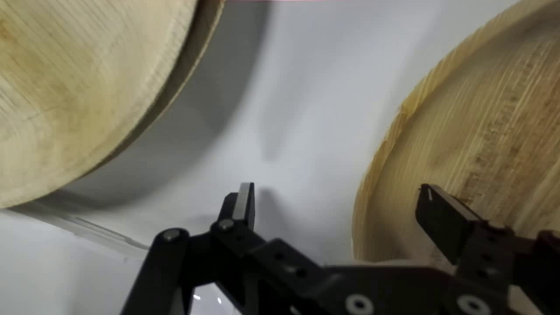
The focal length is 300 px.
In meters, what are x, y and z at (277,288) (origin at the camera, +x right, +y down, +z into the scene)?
(0.000, 0.036, 0.083)

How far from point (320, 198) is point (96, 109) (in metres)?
0.123

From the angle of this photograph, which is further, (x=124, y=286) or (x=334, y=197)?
(x=124, y=286)

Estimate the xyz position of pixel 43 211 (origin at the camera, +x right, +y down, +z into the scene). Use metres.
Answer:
(-0.139, 0.032, 0.180)

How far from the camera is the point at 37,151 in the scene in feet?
0.425

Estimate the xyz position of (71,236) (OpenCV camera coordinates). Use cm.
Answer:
(-12.7, 4.9, 18.7)

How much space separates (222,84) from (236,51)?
0.058 feet

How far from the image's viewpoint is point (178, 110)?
15.7cm

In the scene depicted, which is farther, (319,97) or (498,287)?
(319,97)

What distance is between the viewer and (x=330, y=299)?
2.86 inches

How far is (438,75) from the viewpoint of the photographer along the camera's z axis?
0.144 meters

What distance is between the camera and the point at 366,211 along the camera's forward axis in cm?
17.4

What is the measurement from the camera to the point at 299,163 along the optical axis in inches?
6.64

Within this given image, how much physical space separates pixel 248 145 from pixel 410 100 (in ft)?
0.284

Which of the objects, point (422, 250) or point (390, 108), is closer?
point (390, 108)

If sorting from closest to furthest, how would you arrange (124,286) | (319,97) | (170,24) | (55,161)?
(170,24), (55,161), (319,97), (124,286)

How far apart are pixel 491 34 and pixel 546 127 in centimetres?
6.2

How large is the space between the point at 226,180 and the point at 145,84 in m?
0.078

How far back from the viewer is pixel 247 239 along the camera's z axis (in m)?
0.105

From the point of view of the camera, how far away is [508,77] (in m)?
0.148

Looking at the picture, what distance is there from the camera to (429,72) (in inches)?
5.68

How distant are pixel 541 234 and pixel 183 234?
130mm

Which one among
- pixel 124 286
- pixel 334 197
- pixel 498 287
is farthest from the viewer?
pixel 124 286
